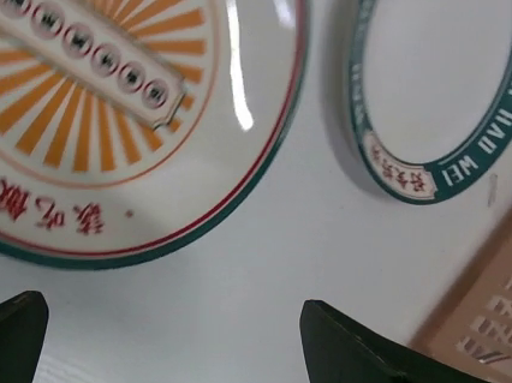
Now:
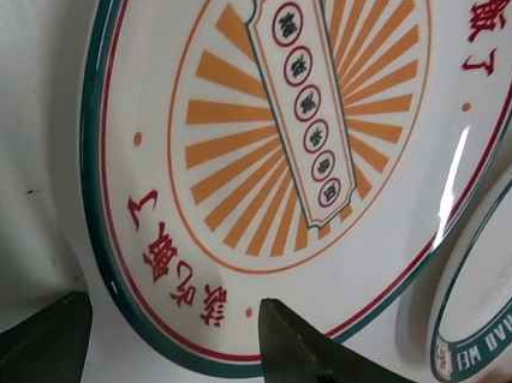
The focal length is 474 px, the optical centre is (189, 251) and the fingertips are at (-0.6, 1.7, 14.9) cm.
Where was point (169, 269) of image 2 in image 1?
[27, 208]
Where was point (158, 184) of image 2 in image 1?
out of view
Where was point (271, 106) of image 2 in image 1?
[42, 60]
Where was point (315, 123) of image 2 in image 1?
[97, 51]
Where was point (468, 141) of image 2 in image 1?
out of view
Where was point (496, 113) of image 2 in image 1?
out of view
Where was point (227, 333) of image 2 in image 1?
[113, 234]
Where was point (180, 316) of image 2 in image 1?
[56, 236]
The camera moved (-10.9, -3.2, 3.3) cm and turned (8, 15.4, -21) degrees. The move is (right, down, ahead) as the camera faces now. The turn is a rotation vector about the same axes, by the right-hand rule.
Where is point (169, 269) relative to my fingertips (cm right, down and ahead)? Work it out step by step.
Same point in image 1: (27, 208)
Lens distortion: small
Without the rotation = (27, 208) rotated by (-8, -15.4, 21) degrees = (-109, 185)
Shift in x = -109 − 169 = -278 px
Pixels from centre = -109 − 189 = -298 px
Depth = (focal length × move right − pixels from centre × move ahead) / shift = (474 × (-10.9) − (-298) × 3.3) / (-278) = (-5166.6 − (-983.4)) / (-278) = -4183.2 / (-278) = 15.0 cm
Right of the camera = (x − centre x) × depth / focal length = (169 − 189) × 15.0 / 474 = -0.6 cm
Down from the camera = (y − centre y) × depth / focal length = (269 − 251) × 15.0 / 474 = 0.6 cm
From the fingertips = (right, down, depth) − fingertips = (-0.6, 0.6, 15.0) − (-0.6, 1.7, 14.9) = (0.0, -1.1, 0.1) cm
Between the fingers? maybe
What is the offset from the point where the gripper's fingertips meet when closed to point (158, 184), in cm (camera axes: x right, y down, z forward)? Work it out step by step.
Same point in image 1: out of view, so can't triangulate
Estimated depth ≈ 13.6 cm
Right of the camera = (x − centre x) × depth / focal length = (158 − 189) × 13.6 / 474 = -0.9 cm
Down from the camera = (y − centre y) × depth / focal length = (184 − 251) × 13.6 / 474 = -1.9 cm
From the fingertips = (right, down, depth) − fingertips = (-0.9, -1.9, 13.6) − (-0.6, 1.7, 14.9) = (-0.3, -3.6, -1.3) cm
Between the fingers? no
